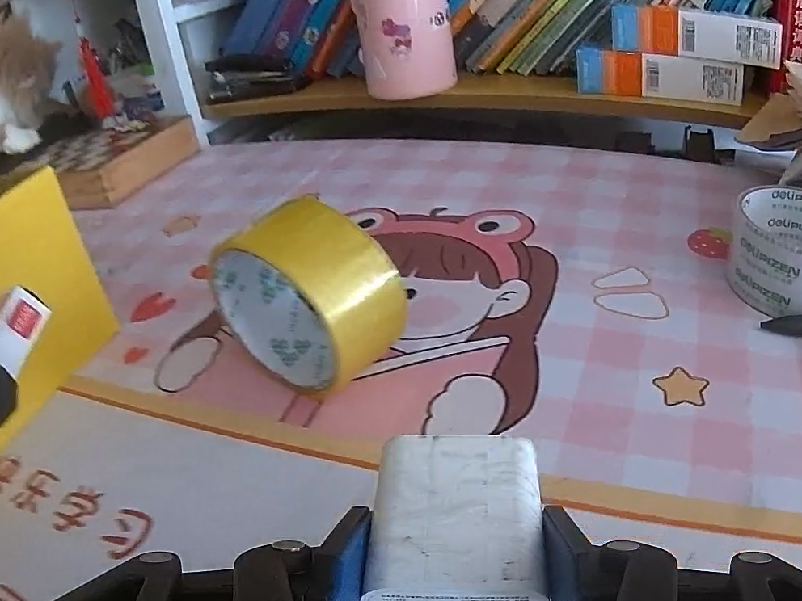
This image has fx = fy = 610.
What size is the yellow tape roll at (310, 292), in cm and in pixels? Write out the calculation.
Real span ≈ 7.8 cm
Edge pixels: (255, 224), (367, 365)
Span in pixels = √((367 − 255)² + (365 − 224)²) = 180 px
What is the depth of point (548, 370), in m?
0.276
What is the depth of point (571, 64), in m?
0.515
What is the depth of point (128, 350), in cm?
32.9
